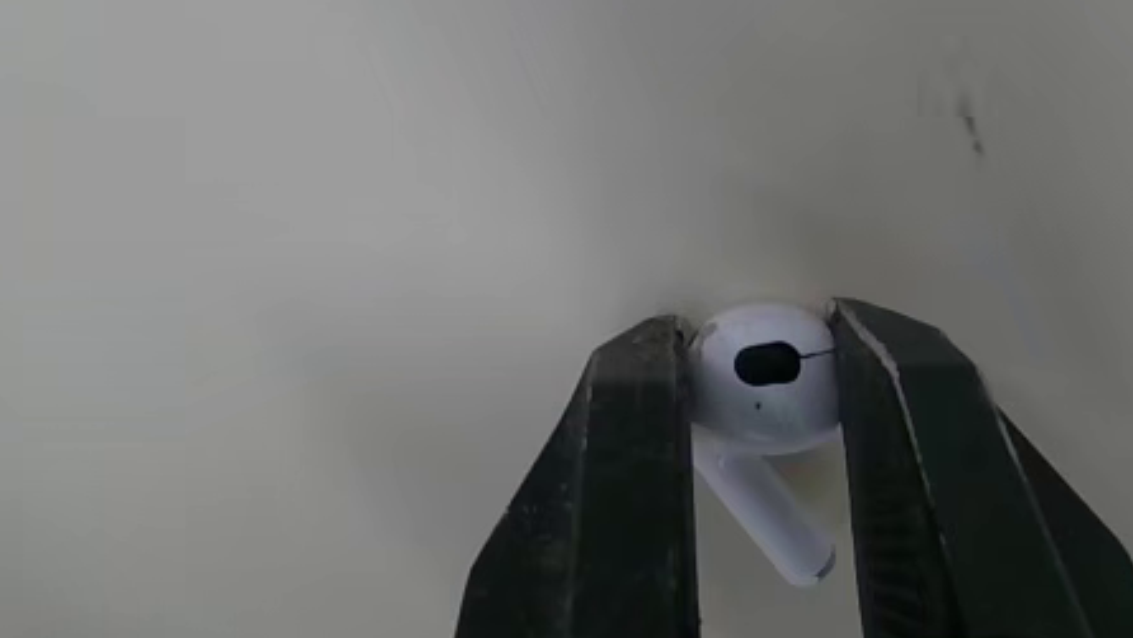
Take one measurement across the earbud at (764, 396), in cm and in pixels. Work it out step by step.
Actual size ≈ 2.8 cm
Opposite edges: (761, 306), (770, 560)
Size in pixels = √((770 - 761)² + (560 - 306)²) = 254 px
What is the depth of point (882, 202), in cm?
10.3
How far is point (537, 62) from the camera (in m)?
0.098
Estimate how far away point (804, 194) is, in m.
0.103
